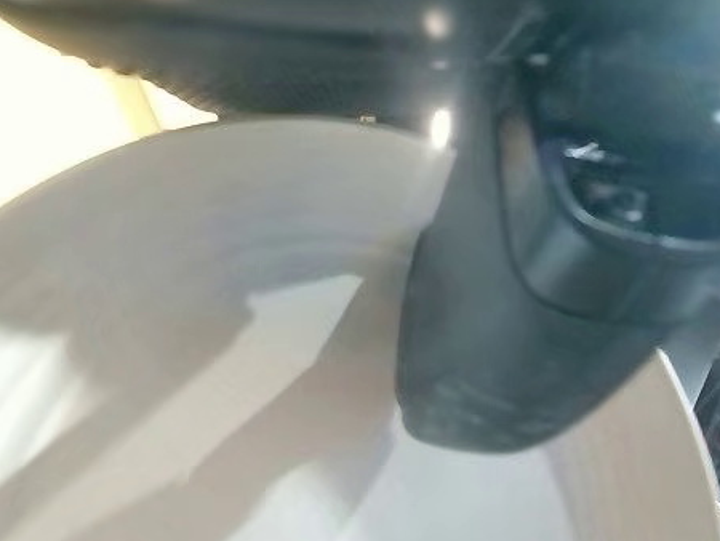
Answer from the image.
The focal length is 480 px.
Checking: how far is pixel 61,431 from my camera right now?
Answer:
~7.3 cm
How far does the camera sit from pixel 183,516?
Answer:
~7.7 cm
Now find how far pixel 61,431 is from pixel 5,405.
Answer:
~0.8 cm
Work out how far pixel 5,405 is from the camera's viewpoint.
Answer:
~6.9 cm
How far is pixel 63,24 from where the picture was taken?
Answer:
~6.5 cm
For the log: distance between pixel 183,516 and pixel 440,348?
Answer:
~4.7 cm
